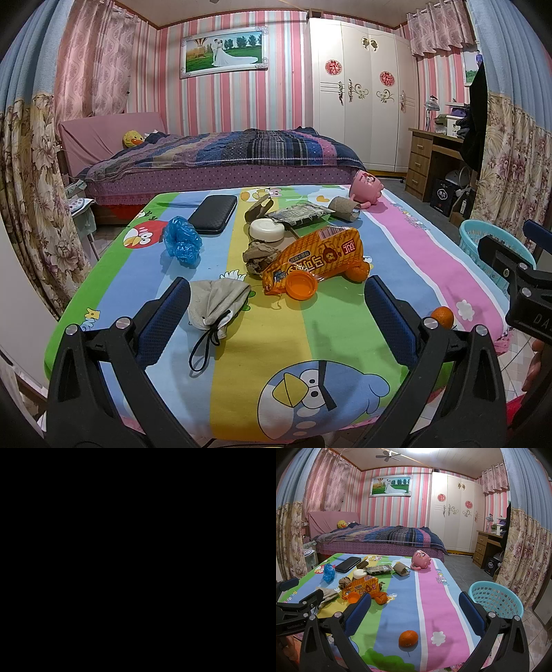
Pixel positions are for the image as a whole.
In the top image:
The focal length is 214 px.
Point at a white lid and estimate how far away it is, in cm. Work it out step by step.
Location: (266, 230)
Endpoints: (248, 227), (285, 234)
Size in the image = √((285 - 248)² + (234 - 227)²) = 38 px
True size ≈ 6.2 cm
Distance = focal length · true size / size in the image = 214 · 6.2 / 38 = 34.9 cm
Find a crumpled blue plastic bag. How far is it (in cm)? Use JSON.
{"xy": [181, 245], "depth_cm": 29.6}
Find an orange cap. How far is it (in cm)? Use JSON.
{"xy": [301, 286], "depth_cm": 26.1}
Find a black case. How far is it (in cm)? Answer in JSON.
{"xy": [213, 213], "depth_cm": 43.0}
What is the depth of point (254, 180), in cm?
122.9
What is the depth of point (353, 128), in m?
2.383
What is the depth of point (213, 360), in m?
0.170
